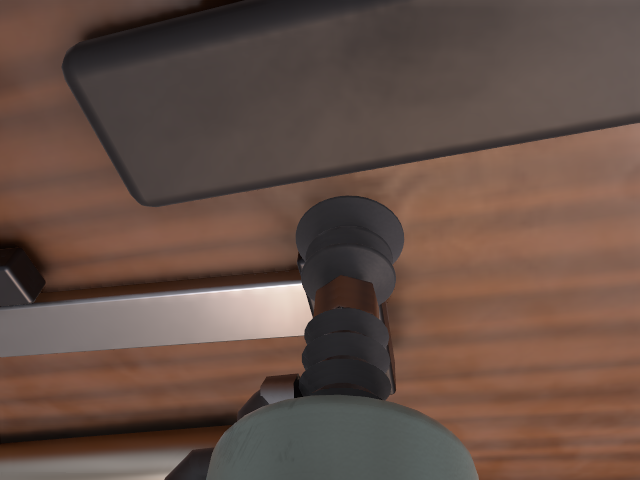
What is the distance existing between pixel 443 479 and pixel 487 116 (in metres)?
0.120

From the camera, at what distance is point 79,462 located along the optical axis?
0.309m

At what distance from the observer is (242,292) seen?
0.229 m

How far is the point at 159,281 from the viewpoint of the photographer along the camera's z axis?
24.1 centimetres

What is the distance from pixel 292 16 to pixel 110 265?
0.142m

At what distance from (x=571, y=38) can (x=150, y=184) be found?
0.445 ft

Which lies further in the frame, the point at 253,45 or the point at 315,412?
the point at 253,45

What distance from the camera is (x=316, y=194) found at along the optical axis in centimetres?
20.5

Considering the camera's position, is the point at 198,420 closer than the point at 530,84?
No

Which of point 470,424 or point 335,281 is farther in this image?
point 470,424

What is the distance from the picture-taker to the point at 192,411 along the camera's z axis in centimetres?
30.7

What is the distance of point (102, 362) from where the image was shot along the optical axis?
283 mm

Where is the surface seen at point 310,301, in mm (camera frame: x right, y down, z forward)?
(-4, 23, 206)

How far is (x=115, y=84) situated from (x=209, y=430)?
0.687 ft

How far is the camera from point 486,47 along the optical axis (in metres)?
0.147

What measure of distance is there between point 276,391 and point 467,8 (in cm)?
10.9

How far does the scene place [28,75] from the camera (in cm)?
18.1

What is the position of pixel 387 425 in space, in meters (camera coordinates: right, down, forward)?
(0.008, 0.023, 0.068)

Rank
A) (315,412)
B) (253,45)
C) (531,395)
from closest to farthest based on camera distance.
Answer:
(315,412)
(253,45)
(531,395)

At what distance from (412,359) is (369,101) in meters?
0.147

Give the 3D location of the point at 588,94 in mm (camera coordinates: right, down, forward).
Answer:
(76, -41, 154)

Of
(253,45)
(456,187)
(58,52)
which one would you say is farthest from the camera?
(456,187)

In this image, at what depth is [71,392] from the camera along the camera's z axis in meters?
0.303
